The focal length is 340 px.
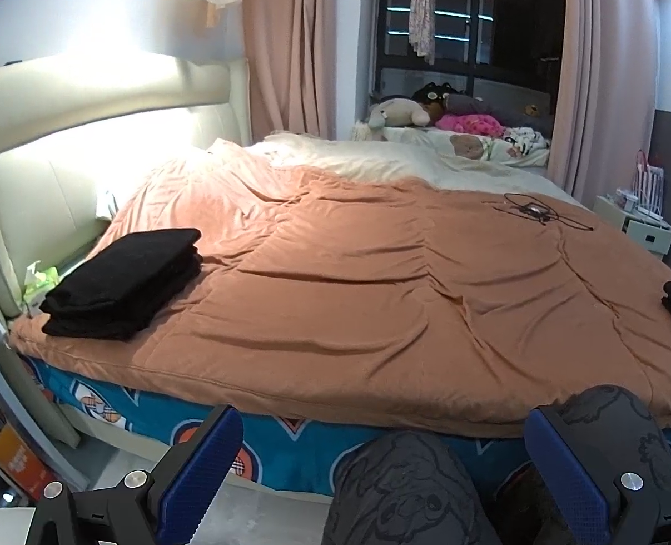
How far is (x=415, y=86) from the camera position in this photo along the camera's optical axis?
2.39m

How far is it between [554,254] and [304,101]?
1.58m

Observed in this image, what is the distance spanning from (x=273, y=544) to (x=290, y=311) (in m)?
0.50

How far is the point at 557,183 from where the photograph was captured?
160.1cm

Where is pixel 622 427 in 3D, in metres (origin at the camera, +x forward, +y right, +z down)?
(0.225, 0.286, 0.151)

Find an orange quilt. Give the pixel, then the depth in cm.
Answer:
(378, 277), 62.9 cm

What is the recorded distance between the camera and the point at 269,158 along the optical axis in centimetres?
138.9

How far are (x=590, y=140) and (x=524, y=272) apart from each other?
4.906 ft

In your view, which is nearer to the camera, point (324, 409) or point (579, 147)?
point (324, 409)

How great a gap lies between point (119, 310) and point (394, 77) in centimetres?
265.5

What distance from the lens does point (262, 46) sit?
163.8 centimetres

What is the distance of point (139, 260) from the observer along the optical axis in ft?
1.76

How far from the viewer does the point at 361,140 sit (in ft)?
5.63

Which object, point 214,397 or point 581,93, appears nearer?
point 214,397

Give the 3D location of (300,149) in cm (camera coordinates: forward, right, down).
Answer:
(148.2, -16.8, -55.7)

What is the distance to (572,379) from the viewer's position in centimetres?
37.0

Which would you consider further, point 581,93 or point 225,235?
point 581,93

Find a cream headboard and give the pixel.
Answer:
[71,144]

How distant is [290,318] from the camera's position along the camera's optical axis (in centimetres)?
52.0
